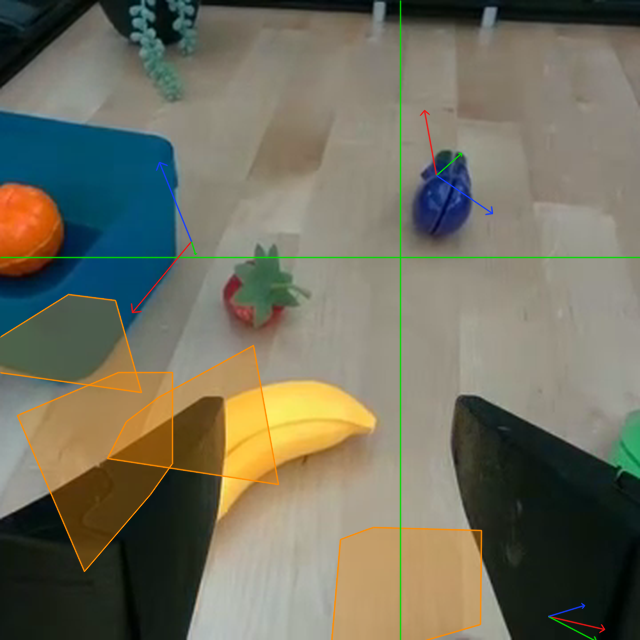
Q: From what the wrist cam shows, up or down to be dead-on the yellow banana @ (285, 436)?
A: down
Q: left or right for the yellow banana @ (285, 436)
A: left
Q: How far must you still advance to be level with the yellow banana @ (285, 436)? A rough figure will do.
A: ~0.10 metres
